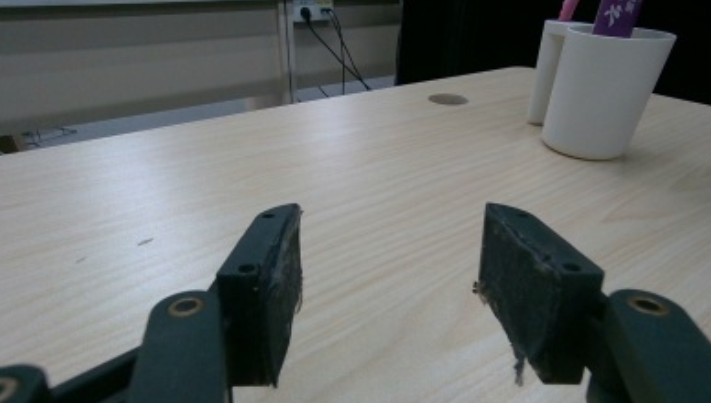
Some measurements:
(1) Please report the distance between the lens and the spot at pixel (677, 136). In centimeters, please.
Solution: Maybe 38.6 cm.
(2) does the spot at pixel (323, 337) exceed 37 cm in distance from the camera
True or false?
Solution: False.
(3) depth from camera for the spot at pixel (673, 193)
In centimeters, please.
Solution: Approximately 28.7 cm.
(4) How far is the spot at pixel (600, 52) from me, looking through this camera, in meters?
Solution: The depth is 0.291 m.
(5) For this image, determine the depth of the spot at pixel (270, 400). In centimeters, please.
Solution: About 14.9 cm from the camera.
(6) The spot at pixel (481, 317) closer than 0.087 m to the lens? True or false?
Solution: False.
